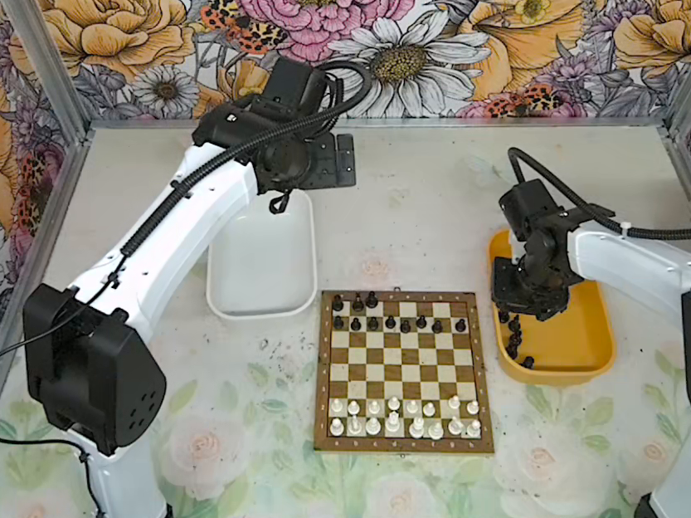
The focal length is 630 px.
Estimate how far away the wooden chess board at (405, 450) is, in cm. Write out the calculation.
Physical size ≈ 23.9 cm
Endpoints: (315, 449), (495, 451)
Size in the image = √((495 − 315)² + (451 − 449)²) = 180 px
Distance from the camera = focal length × physical size / size in the image = 630 × 23.9 / 180 = 83.7 cm
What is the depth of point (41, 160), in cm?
115.3
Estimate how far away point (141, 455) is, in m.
0.58
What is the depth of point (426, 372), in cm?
90.2
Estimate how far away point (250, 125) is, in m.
0.59
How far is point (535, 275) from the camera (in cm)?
79.8
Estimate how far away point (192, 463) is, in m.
0.83
